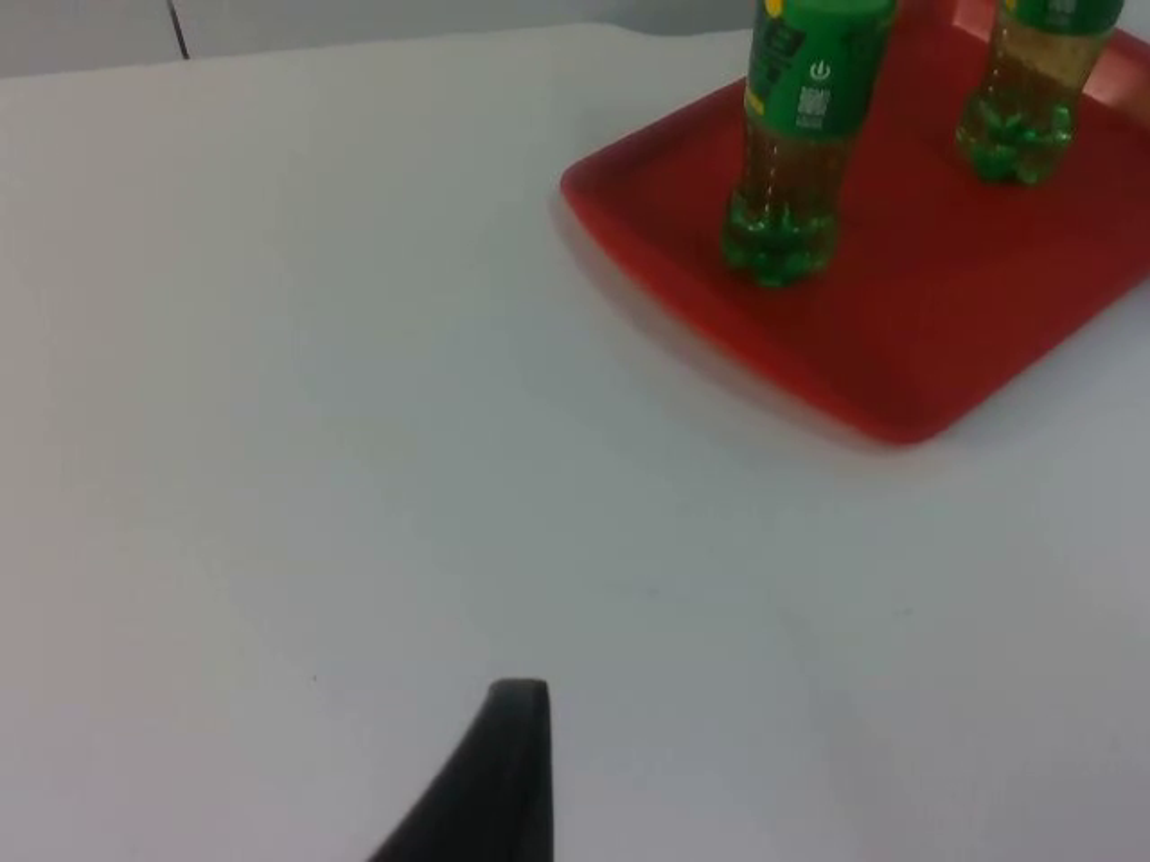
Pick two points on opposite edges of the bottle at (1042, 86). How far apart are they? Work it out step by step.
Physical span ≈ 5.1 cm
Edges: (987, 69), (1077, 98)
Apparent span = sqrt((1077 - 987)^2 + (98 - 69)^2) = 95 px
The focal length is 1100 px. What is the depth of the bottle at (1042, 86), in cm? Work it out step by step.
Distance = focal length * physical span / apparent span = 1100 * 5.1 / 95 = 59.1 cm
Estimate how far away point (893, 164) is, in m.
0.65
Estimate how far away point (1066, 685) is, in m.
0.44
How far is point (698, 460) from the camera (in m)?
0.51
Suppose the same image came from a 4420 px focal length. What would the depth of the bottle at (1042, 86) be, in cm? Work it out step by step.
Distance = focal length * physical span / apparent span = 4420 * 5.1 / 95 = 237.3 cm
